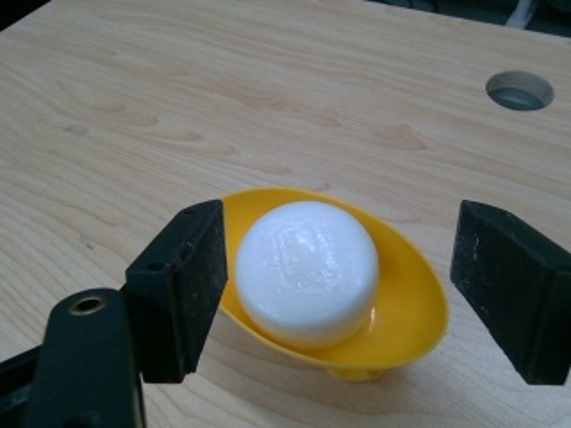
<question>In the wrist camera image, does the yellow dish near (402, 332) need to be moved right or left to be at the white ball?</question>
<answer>Left</answer>
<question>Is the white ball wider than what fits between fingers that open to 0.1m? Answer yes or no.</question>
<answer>No</answer>
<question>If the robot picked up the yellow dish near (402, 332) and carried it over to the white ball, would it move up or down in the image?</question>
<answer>Up</answer>
